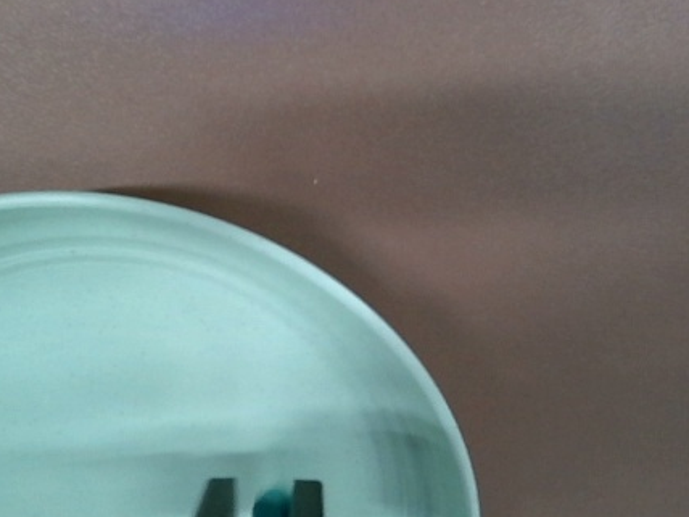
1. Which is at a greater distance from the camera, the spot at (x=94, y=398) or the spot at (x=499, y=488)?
The spot at (x=499, y=488).
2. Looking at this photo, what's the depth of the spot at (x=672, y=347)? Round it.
Roughly 18 centimetres.
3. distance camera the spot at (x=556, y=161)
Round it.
Roughly 16 centimetres.
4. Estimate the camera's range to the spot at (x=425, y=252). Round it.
Roughly 17 centimetres.
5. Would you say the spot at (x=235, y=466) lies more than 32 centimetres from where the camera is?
Nope.
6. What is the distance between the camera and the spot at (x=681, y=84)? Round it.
Roughly 16 centimetres.
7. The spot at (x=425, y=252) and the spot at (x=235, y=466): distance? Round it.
Roughly 8 centimetres.
